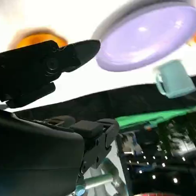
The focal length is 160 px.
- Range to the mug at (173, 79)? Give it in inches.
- roughly 18.9 in
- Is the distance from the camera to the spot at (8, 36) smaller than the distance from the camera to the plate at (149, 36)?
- yes
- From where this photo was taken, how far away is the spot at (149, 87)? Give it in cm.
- roughly 99.7 cm
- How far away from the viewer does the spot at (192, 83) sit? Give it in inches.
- roughly 18.6 in
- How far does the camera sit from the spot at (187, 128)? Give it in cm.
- roughly 426.0 cm
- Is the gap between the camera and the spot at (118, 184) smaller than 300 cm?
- yes
